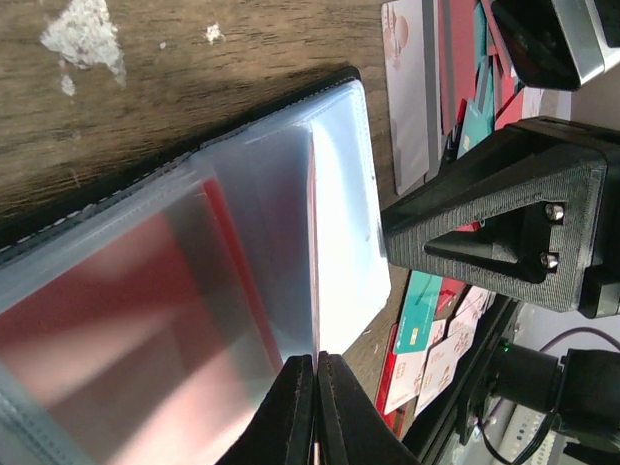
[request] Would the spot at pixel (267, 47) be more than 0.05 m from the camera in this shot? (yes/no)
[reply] yes
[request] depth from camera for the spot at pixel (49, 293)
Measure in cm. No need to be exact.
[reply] I'd say 7 cm.
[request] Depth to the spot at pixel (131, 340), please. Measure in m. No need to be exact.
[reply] The camera is 0.09 m from the spot at pixel (131, 340).
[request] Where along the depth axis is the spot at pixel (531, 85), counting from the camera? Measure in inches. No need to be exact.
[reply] Somewhere near 7 in.
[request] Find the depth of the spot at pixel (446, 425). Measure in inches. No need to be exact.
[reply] Its depth is about 14 in.
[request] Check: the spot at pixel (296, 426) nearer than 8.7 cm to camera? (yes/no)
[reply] yes
